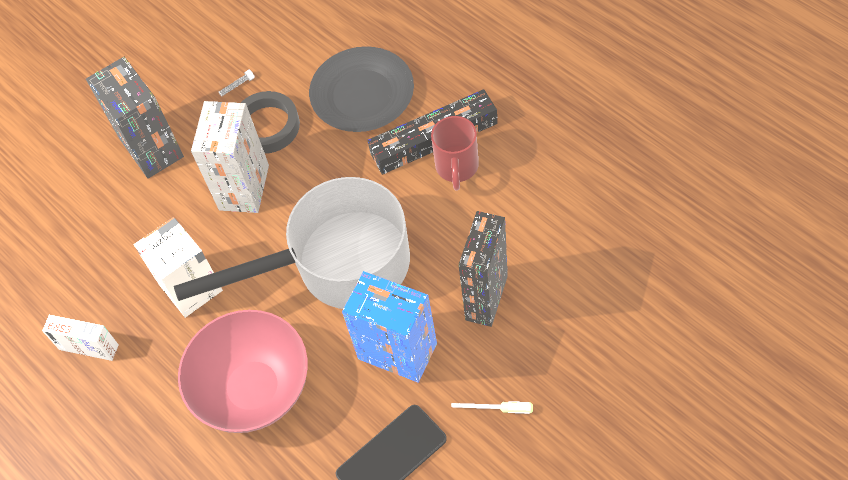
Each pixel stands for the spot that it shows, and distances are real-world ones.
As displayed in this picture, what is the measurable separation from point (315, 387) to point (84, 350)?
34.0 centimetres

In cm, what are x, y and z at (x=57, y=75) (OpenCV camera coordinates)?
(-61.6, -27.7, 190.7)

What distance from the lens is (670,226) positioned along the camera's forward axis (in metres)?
1.669

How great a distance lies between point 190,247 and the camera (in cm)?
157.6

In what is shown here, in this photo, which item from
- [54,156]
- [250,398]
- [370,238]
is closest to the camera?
[250,398]

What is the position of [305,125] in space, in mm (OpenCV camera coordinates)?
(-189, -183, 1813)

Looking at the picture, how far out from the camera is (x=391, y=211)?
1.672 metres

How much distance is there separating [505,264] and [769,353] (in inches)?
15.04

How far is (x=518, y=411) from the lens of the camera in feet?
5.047

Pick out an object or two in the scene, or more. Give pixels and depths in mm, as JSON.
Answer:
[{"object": "bowl", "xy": [243, 371], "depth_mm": 1608}, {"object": "box", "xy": [419, 131], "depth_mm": 1740}]

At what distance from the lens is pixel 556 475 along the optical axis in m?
1.501

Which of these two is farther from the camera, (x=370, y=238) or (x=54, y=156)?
(x=54, y=156)

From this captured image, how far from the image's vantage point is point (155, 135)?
5.660 ft

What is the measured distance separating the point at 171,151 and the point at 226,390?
0.410m

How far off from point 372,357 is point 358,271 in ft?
0.507

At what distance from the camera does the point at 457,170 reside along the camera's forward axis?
1.668m

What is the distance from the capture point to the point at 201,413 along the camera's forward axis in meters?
1.544

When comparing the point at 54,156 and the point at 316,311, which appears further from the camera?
the point at 54,156
